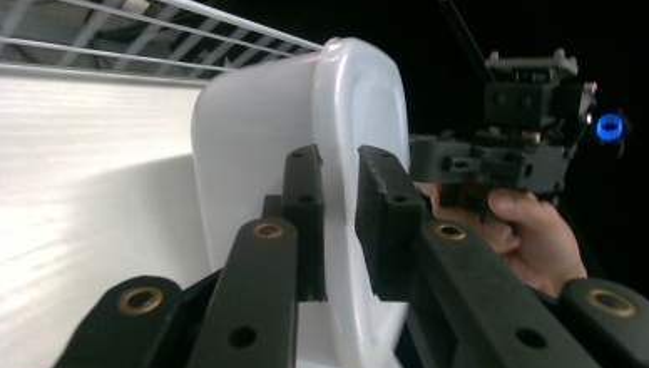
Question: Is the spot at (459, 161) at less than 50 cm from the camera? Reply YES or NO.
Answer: YES

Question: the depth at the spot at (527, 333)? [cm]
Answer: Roughly 5.0 cm from the viewpoint.

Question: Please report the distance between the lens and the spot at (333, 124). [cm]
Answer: The camera is 13.1 cm from the spot at (333, 124).

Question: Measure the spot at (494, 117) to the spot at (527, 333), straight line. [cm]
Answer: Approximately 26.0 cm.

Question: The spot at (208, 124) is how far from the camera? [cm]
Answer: Somewhere near 17.1 cm.

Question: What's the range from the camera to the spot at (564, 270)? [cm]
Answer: 30.3 cm, roughly.

